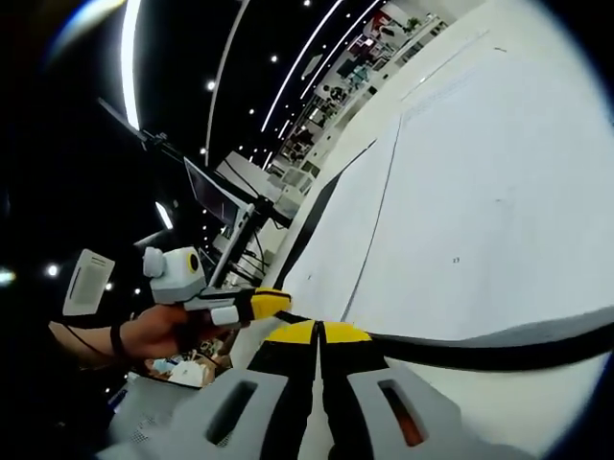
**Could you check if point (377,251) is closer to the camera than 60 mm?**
no

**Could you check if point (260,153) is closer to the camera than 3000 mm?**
no

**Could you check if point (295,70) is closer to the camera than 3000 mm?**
no

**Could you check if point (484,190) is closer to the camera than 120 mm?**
yes

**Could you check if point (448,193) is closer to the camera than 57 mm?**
no

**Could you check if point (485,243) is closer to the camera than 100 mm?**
yes

